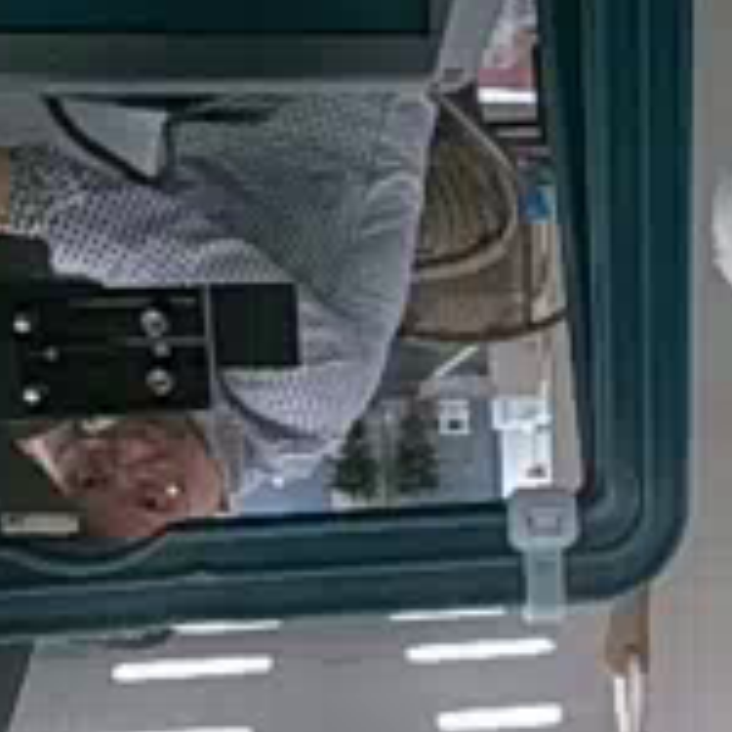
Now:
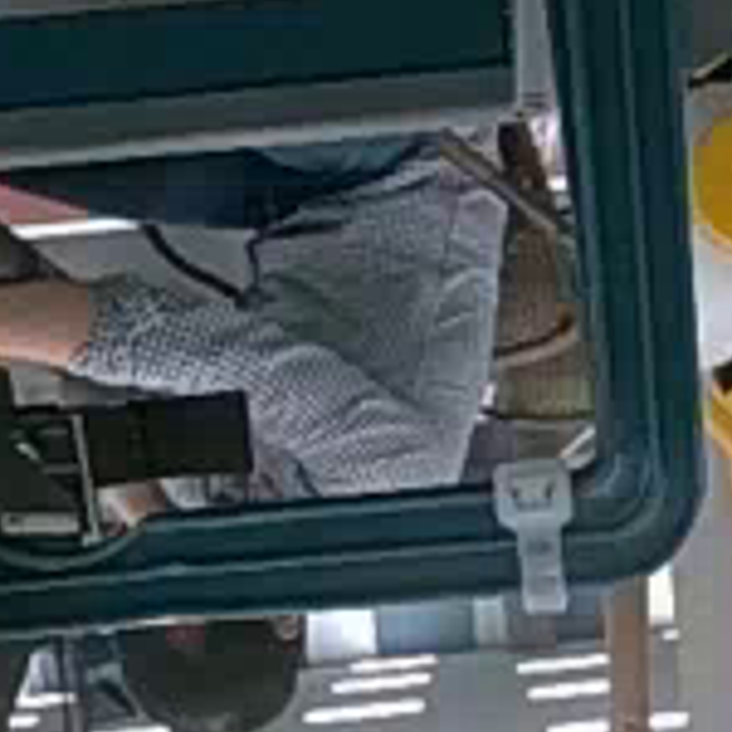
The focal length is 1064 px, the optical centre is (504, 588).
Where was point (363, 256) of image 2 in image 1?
[288, 149]
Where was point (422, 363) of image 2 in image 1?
[345, 269]
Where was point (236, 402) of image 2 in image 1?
[286, 294]
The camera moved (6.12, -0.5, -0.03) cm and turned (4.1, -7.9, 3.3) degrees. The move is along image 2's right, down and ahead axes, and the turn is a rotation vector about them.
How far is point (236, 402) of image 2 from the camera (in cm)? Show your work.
Same point in image 1: (286, 294)
Lens distortion: small
Without the rotation = (286, 294) rotated by (-4.1, 7.9, -3.3) degrees = (424, 388)
Parallax in x = 424 - 236 = 188 px
Pixels from centre = 424 - 504 = -80 px
Depth = (focal length × move right - pixels from centre × move ahead) / parallax = (1064 × 6.12 - (-80) × (-0.03)) / 188 = (6511.68 - 2.4) / 188 = 6509.28 / 188 = 34.6 cm
